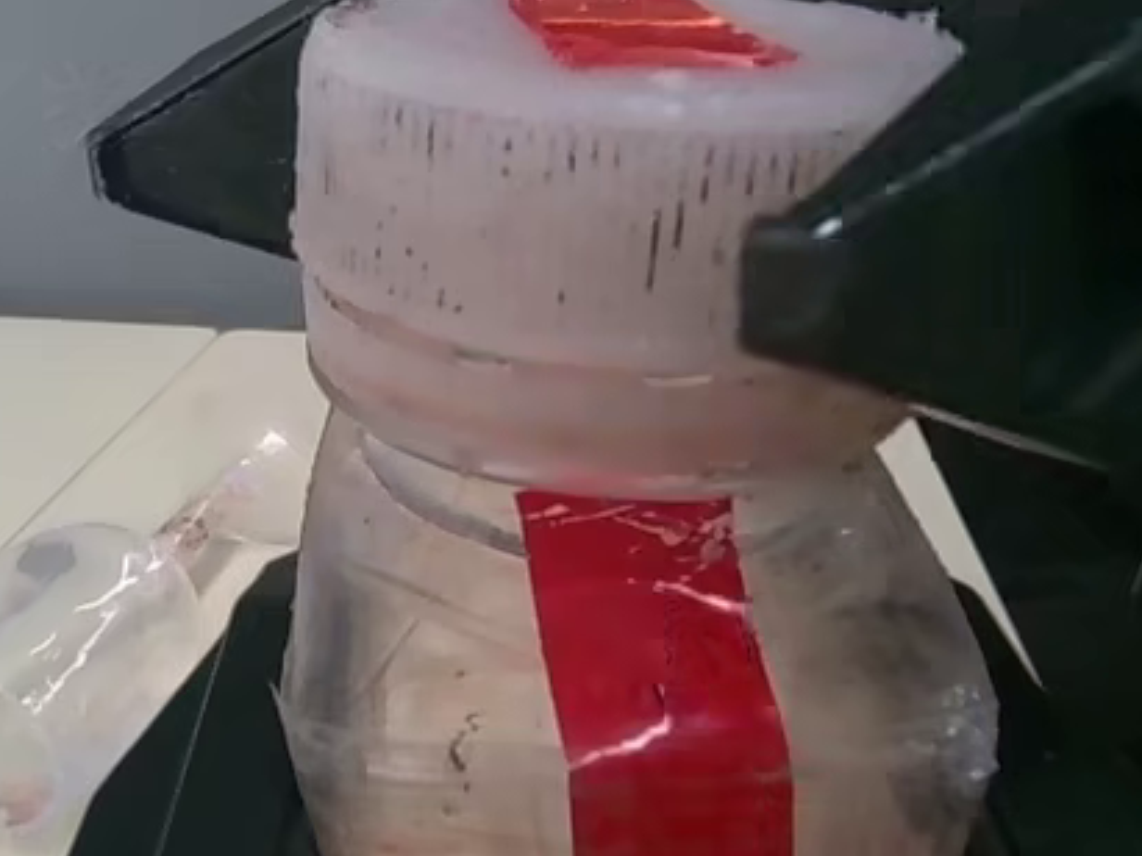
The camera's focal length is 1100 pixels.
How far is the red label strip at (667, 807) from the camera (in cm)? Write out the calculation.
Real span ≈ 1.1 cm
Edges: (574, 818), (790, 793)
Span in pixels = √((790 - 574)² + (818 - 793)²) = 217 px
Depth = focal length × real span / span in pixels = 1100 × 1.1 / 217 = 5.6 cm
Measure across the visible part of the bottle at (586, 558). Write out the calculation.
Real span ≈ 3.8 cm
Edges: (304, 558), (932, 558)
Span in pixels = 932 - 304 = 628 px
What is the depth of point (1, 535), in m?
0.439
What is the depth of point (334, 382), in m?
0.063
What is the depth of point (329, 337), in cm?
6.2
